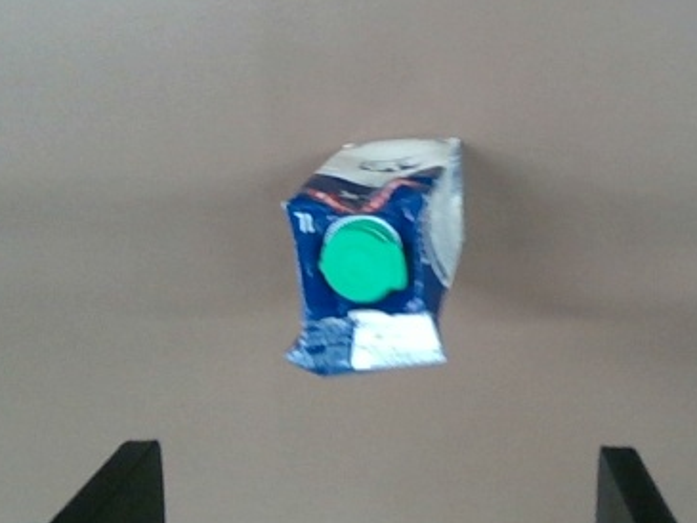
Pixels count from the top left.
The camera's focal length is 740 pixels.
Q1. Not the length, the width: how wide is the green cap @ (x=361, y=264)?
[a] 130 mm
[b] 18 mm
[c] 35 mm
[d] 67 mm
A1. [c] 35 mm

